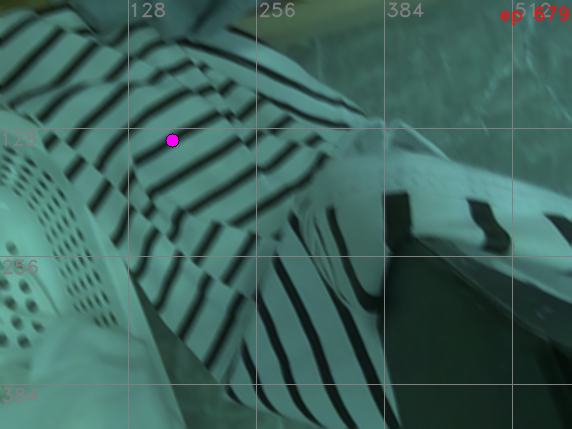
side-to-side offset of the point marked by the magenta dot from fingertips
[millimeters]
Around 13 mm left.
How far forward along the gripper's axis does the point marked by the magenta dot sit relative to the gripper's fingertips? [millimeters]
Roughly 149 mm ahead of the tips.
